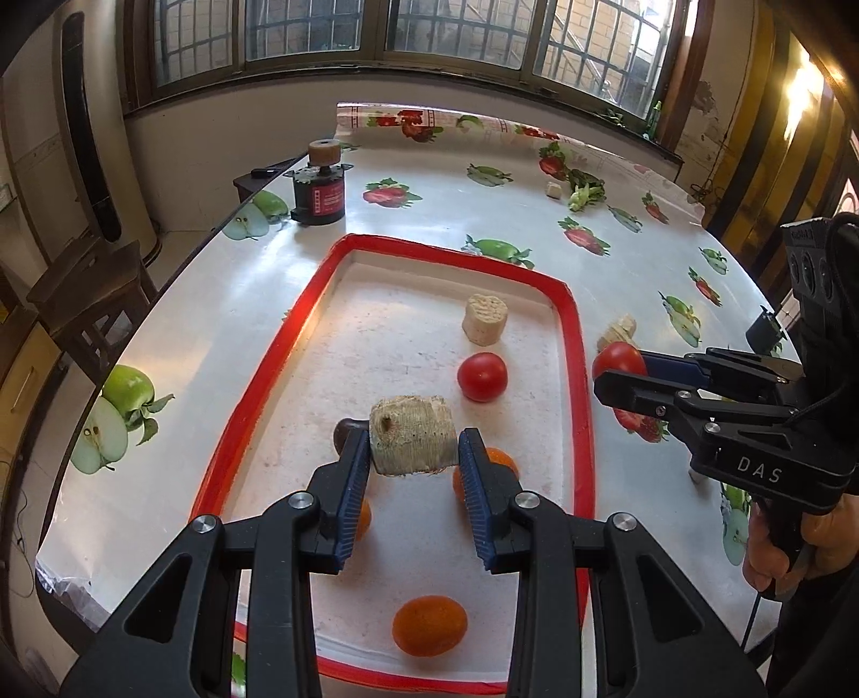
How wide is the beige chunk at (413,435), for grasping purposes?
About 0.03 m
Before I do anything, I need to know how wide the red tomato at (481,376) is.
About 0.03 m
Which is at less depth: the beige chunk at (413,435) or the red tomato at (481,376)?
The beige chunk
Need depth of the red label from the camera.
About 0.31 m
